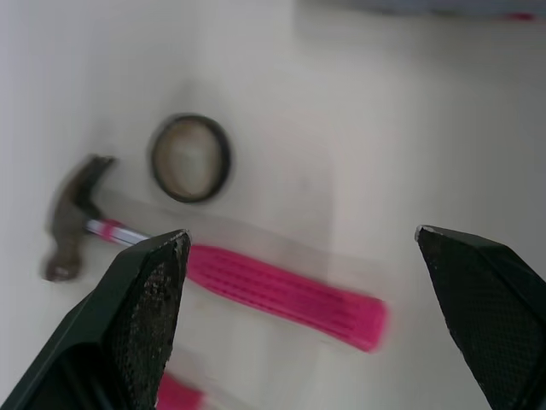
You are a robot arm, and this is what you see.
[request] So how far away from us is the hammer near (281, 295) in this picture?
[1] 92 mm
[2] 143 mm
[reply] 2
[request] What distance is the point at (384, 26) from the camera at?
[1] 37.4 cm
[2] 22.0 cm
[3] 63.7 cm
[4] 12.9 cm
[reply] 4
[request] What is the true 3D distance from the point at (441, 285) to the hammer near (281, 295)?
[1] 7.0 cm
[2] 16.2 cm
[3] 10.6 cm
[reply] 1
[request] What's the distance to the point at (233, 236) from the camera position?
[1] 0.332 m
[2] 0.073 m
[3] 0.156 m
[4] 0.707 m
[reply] 3
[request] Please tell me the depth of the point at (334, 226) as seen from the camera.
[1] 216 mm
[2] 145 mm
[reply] 2
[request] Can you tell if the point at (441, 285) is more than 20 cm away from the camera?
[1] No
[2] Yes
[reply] 1
